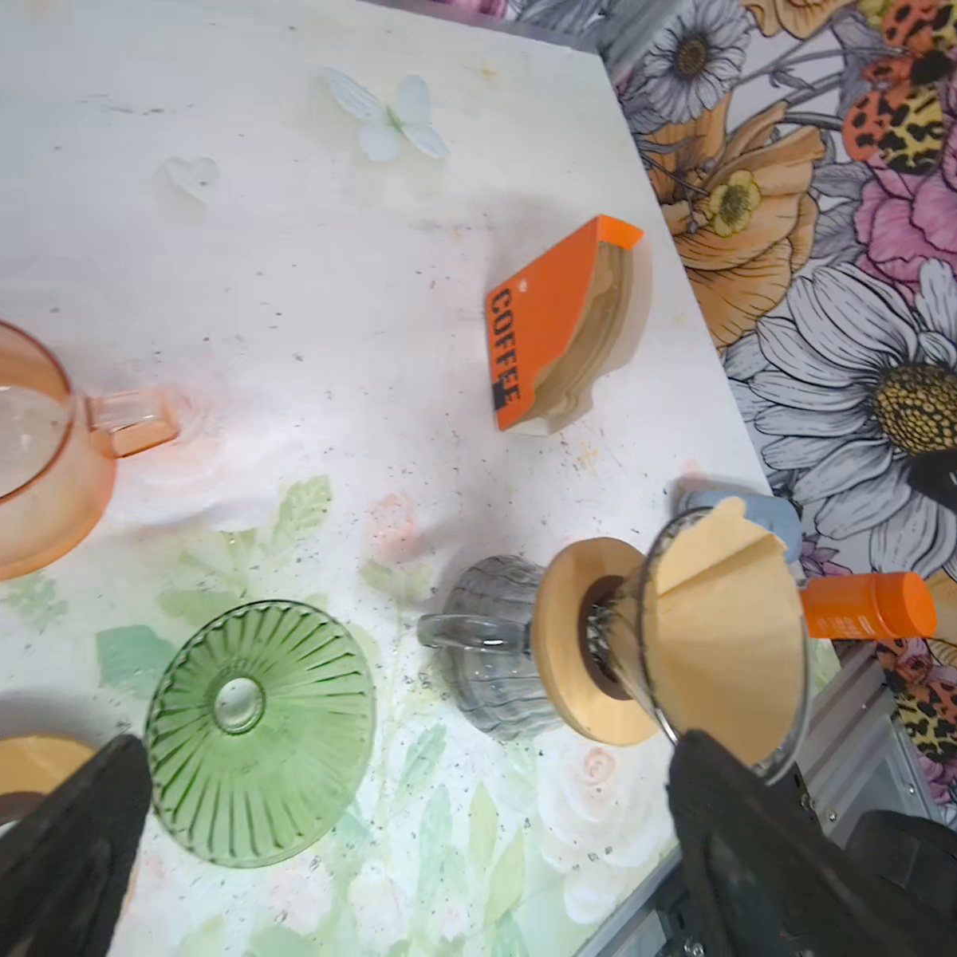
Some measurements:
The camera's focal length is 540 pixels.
**Would denying that the brown paper coffee filter near 724,629 is to the left of the wooden collar near 570,655 be a mistake?**
no

**In a mirror-image copy of this picture, where would the wooden collar near 570,655 be relative to the brown paper coffee filter near 724,629: left or right?**
right

